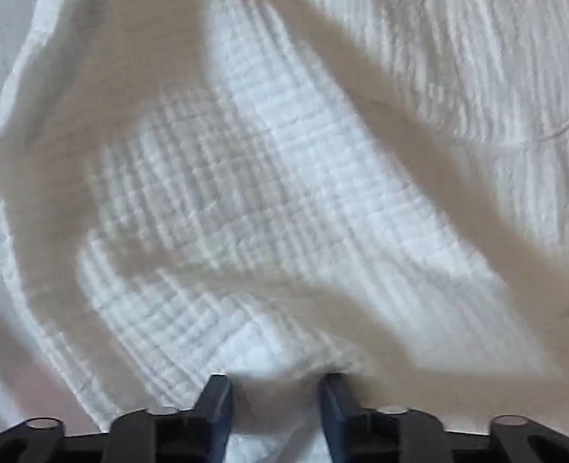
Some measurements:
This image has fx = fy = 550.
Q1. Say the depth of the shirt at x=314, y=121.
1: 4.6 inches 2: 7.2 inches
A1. 2: 7.2 inches

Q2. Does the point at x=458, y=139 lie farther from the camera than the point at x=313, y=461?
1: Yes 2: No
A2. 1: Yes

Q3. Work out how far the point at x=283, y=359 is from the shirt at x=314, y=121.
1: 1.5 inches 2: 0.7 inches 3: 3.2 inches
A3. 3: 3.2 inches

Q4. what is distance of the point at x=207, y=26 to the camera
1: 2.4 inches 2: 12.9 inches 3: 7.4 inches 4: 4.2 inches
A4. 3: 7.4 inches

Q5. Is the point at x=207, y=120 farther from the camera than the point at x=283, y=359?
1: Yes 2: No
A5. 1: Yes

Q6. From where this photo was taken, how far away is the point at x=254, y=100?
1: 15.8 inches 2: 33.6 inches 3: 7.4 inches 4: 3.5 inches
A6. 3: 7.4 inches

